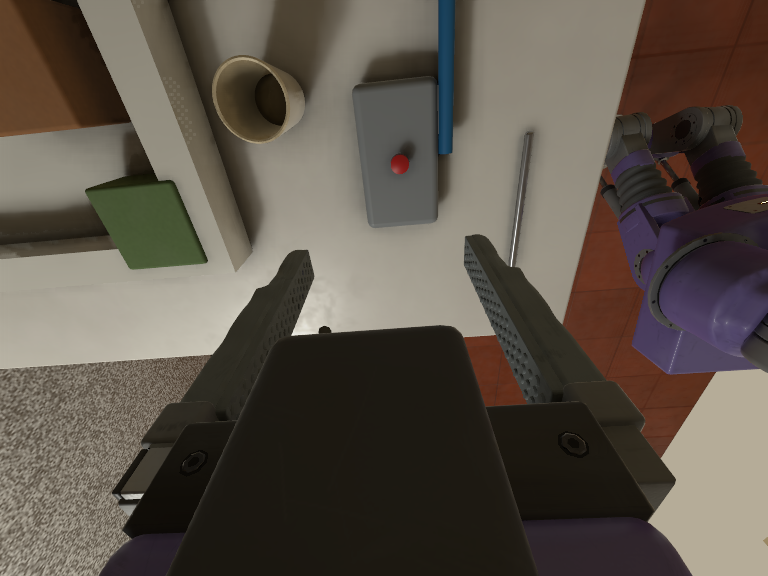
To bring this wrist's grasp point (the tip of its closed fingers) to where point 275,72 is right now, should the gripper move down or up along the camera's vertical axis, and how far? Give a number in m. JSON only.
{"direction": "up", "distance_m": 0.146}

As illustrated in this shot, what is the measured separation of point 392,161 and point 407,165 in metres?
0.015

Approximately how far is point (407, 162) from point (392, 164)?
0.015m

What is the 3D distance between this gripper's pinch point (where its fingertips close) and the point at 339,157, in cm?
22.3

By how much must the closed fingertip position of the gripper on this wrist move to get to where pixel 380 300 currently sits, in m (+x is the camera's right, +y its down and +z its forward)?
(-0.006, 0.034, 0.275)

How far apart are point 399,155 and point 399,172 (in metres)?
0.016

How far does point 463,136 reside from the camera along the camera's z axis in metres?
0.334

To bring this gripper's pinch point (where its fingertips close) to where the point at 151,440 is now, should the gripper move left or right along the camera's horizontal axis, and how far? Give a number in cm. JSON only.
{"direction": "left", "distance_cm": 5.4}

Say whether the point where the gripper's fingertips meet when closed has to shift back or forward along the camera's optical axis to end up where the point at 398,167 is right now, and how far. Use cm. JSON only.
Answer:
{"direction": "forward", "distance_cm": 14.0}

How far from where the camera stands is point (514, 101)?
317mm

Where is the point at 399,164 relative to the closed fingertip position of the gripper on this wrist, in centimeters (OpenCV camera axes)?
(1.3, -10.3, 13.8)

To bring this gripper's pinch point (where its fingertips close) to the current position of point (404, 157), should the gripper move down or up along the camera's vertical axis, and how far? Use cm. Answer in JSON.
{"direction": "up", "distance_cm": 10.9}

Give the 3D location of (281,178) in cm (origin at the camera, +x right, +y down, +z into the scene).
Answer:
(-11.6, -12.4, 35.7)

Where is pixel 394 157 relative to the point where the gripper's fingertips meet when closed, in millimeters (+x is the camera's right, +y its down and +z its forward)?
(9, -109, 137)

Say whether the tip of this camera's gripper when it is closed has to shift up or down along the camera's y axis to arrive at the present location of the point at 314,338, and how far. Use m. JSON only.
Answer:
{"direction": "down", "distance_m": 0.025}

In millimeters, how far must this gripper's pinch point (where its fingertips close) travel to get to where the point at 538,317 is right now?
87

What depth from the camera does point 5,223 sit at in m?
0.380

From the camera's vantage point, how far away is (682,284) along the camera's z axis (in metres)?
0.471

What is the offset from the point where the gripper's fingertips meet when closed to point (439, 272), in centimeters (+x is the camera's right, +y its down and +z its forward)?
(7.2, -0.4, 25.2)

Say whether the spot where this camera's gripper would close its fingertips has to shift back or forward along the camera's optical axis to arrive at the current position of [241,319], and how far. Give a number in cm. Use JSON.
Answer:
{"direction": "back", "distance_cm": 5.4}
